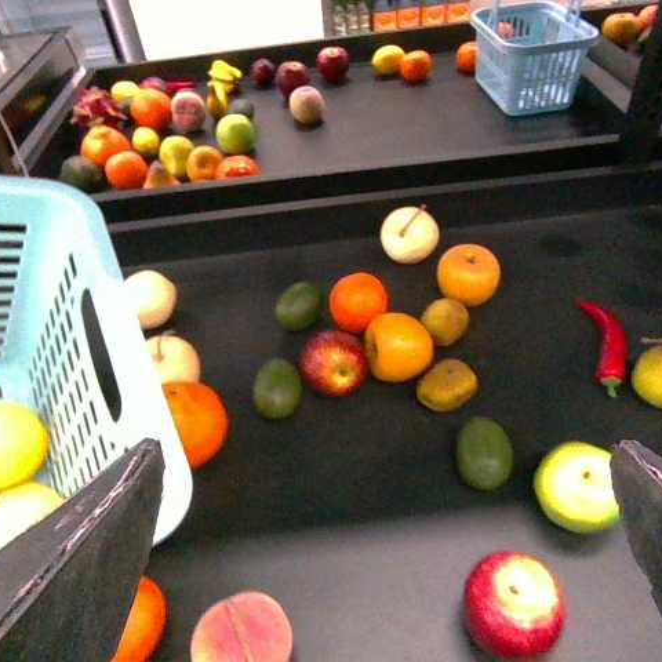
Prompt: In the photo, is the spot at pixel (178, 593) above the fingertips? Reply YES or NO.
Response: NO

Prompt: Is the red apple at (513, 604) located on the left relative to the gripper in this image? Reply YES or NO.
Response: NO

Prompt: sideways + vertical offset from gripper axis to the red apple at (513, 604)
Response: right: 12.5 centimeters, then down: 31.5 centimeters

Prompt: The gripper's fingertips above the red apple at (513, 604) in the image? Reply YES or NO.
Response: YES

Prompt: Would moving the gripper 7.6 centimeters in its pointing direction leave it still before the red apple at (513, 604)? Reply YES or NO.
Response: YES

